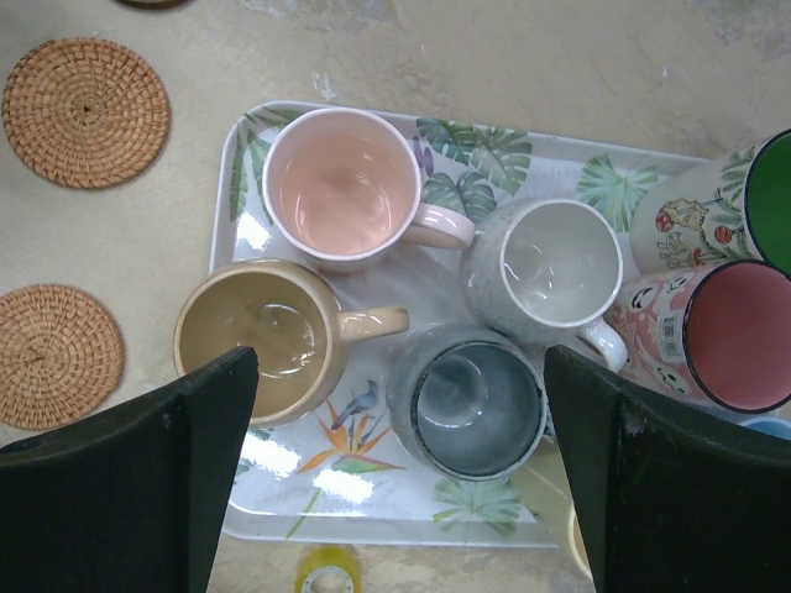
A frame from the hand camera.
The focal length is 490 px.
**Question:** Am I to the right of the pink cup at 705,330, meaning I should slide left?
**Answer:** No.

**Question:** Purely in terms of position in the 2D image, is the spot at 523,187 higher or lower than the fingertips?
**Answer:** Higher.

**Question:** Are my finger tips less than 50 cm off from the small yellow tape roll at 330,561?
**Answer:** Yes.

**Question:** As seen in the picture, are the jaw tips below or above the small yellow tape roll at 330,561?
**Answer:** Above.

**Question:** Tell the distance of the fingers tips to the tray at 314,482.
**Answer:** About 23.8 cm.

